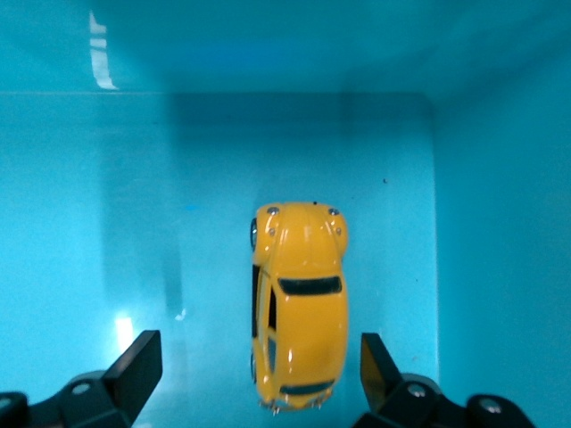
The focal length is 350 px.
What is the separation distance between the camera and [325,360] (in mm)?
168

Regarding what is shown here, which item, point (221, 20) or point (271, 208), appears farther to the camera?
point (271, 208)

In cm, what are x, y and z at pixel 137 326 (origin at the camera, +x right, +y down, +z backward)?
(-8.8, 6.6, -20.2)

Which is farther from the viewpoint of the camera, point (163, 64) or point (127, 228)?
point (127, 228)

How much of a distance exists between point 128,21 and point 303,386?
0.181 metres

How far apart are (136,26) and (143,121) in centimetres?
6.1

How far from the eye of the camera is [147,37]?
15.1 centimetres

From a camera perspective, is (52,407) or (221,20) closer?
(52,407)

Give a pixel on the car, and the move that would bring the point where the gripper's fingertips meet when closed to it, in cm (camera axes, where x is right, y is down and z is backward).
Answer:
(299, 307), offset (1.6, -1.6, -0.1)

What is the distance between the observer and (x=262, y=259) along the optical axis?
6.97 inches

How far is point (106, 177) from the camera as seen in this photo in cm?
19.3

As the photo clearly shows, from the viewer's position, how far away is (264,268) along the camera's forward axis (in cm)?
17.7

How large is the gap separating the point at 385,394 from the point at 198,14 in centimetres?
15.8

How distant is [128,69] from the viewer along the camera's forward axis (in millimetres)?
175

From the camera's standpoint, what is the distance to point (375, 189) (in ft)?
0.709

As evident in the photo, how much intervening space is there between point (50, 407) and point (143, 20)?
0.142m

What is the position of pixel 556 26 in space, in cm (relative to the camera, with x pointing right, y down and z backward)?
(12.1, -8.5, -15.5)

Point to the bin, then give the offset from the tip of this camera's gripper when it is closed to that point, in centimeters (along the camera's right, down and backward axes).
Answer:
(134, 223), offset (-7.7, -5.5, -3.3)

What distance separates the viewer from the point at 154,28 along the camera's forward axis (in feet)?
0.473
